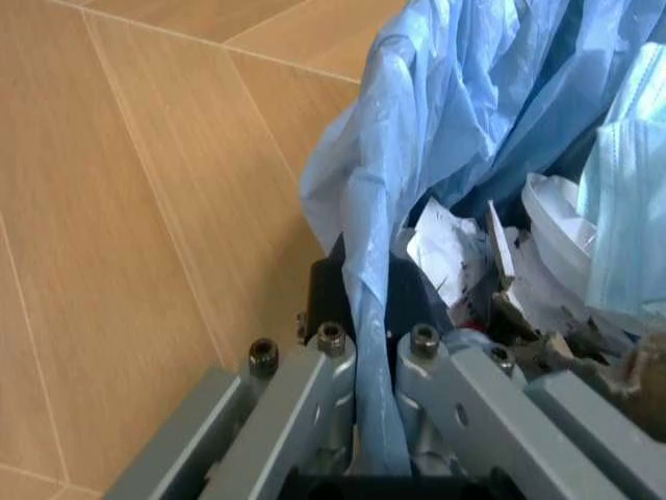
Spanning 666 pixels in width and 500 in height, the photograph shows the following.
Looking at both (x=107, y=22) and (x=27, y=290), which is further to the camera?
(x=107, y=22)

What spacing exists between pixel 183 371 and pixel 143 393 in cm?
3.7

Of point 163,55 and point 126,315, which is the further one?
point 163,55

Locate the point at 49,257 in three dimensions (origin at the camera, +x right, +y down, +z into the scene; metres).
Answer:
(-0.288, 0.005, 0.343)

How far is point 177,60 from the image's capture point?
16.96 inches

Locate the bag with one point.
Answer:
(376, 314)

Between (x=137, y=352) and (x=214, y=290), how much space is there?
0.081 m

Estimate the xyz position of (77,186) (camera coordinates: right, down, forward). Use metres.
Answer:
(-0.279, -0.054, 0.369)

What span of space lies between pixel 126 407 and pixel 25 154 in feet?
0.851

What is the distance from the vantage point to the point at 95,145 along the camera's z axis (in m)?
0.387

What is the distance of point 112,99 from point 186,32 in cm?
11.5

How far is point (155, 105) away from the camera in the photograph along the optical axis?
40.8 centimetres

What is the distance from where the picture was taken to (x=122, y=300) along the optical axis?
331 mm

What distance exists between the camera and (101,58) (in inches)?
16.76

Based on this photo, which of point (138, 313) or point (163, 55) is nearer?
point (138, 313)

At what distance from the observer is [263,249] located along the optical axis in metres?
0.356

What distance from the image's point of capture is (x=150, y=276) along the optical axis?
0.340 m

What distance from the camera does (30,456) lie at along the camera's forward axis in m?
0.286
